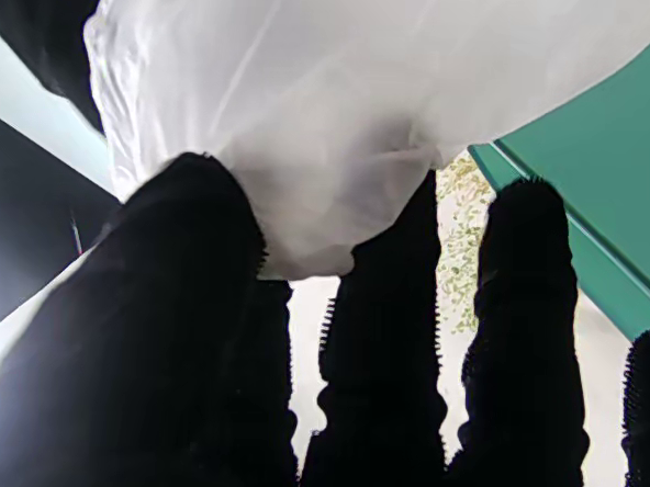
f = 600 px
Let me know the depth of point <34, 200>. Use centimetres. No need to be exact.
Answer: 331
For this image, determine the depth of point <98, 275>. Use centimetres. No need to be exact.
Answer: 7
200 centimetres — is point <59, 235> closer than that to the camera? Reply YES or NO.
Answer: NO
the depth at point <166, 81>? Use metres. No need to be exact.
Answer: 0.12
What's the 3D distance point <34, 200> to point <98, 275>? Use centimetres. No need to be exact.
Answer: 360
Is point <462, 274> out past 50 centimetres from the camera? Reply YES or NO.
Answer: YES
